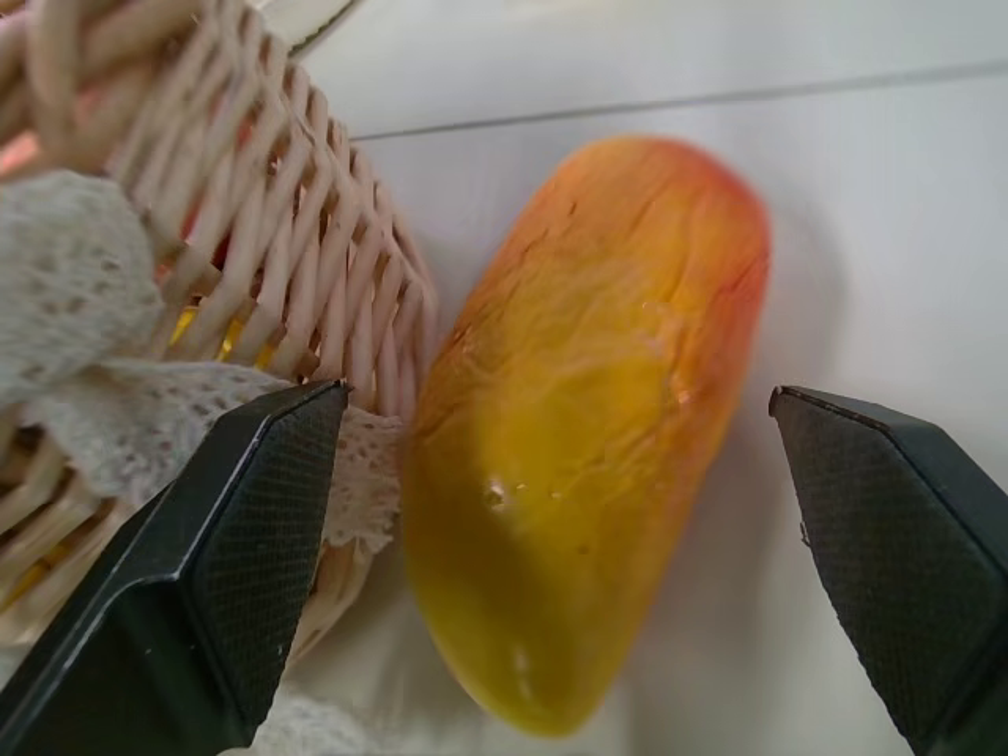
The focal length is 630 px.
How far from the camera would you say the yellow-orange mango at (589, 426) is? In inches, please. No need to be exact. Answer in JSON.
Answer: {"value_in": 4}
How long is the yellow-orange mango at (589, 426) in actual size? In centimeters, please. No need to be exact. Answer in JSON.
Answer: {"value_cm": 10}
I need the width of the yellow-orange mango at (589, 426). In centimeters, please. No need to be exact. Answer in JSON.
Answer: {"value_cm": 5}
